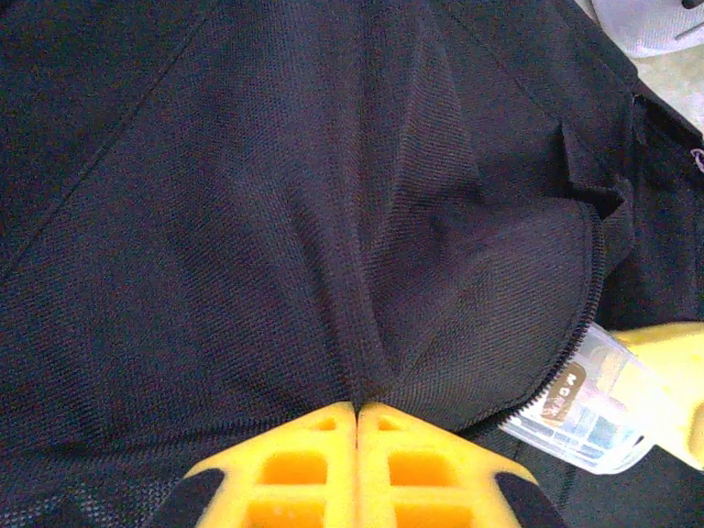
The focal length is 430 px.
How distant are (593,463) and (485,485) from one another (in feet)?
0.347

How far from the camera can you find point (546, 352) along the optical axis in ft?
0.399

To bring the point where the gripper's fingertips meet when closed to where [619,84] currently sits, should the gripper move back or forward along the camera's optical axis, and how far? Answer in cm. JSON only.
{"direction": "forward", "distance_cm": 13.4}

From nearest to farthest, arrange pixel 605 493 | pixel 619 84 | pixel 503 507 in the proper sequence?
pixel 503 507 < pixel 605 493 < pixel 619 84

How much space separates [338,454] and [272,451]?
0.011 metres

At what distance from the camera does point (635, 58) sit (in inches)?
12.59

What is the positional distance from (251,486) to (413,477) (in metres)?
0.027

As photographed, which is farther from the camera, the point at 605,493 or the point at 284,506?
the point at 605,493

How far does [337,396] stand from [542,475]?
0.132 meters

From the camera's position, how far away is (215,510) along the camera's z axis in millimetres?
55

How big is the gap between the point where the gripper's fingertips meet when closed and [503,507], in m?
0.044

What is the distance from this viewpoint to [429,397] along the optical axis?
4.15 inches

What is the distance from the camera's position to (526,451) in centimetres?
17.2

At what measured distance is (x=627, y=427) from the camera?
0.452 ft

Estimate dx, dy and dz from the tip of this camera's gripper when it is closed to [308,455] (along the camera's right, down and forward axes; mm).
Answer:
(-8, 2, -24)

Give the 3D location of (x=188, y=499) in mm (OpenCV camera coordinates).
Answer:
(-22, 32, 57)

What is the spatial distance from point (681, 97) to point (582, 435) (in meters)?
0.329

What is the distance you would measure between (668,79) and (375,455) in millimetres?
397

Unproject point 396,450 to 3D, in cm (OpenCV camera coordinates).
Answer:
(0.7, 3.0, 7.0)

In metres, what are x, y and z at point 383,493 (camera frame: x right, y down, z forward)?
(0.004, 0.031, 0.058)

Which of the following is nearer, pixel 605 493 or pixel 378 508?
pixel 378 508

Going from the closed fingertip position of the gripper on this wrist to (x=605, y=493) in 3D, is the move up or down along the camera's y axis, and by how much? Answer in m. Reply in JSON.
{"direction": "down", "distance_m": 0.074}

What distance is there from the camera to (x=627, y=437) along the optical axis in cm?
13.9

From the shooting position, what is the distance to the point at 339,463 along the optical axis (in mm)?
66

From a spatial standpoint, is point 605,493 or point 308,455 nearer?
point 308,455

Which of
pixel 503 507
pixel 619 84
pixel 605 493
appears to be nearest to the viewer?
pixel 503 507

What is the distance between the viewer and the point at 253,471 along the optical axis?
2.54 inches
